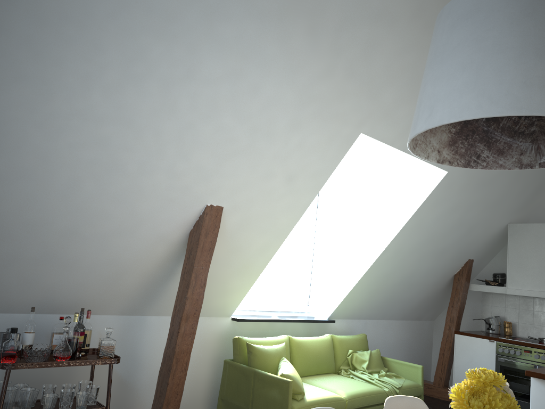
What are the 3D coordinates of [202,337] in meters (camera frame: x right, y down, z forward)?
(-0.64, 1.23, 4.34)

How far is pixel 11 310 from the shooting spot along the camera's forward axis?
3.27m

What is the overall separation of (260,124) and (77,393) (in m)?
2.16

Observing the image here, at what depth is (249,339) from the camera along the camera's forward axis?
4288 mm

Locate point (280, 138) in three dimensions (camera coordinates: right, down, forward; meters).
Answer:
(0.06, -0.47, 3.41)

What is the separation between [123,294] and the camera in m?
3.69

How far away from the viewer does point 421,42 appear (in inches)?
136

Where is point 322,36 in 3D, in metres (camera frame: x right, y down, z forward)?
(0.32, -1.08, 3.03)

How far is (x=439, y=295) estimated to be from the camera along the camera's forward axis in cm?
662

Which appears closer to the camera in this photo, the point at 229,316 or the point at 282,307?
the point at 229,316

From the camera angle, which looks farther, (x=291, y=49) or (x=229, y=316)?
(x=229, y=316)

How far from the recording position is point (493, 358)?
18.8ft

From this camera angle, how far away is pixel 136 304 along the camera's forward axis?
151 inches

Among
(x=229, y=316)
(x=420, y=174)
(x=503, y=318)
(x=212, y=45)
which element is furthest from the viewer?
(x=503, y=318)

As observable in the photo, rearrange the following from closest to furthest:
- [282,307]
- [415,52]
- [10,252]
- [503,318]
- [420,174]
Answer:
[10,252] → [415,52] → [420,174] → [282,307] → [503,318]

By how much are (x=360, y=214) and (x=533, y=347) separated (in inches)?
102

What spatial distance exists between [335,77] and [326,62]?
156mm

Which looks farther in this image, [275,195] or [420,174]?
[420,174]

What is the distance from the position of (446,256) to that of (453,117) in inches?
188

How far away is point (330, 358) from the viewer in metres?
4.91

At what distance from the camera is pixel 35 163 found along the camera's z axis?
8.79 feet

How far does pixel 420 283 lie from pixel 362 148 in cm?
265

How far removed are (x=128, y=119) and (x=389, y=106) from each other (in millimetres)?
2033
